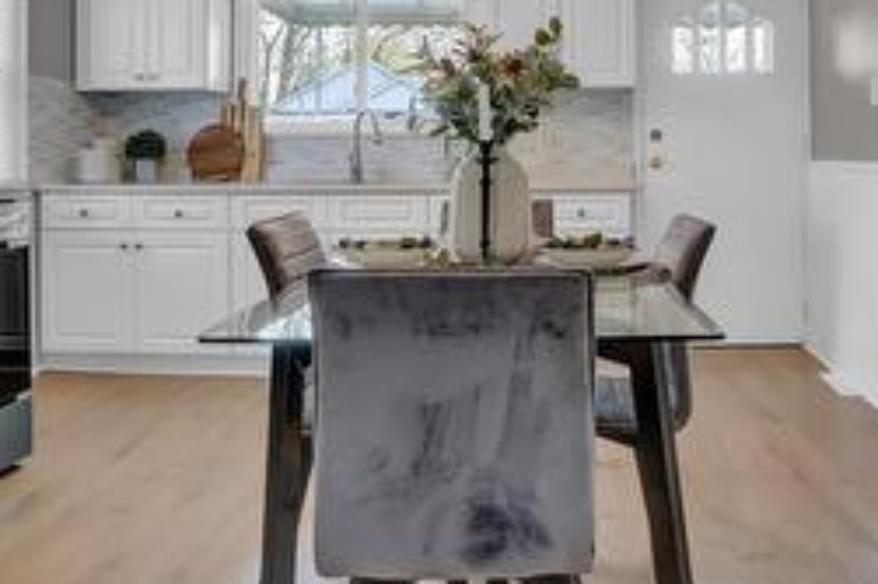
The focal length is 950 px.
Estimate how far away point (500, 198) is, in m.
2.098
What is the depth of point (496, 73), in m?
2.055
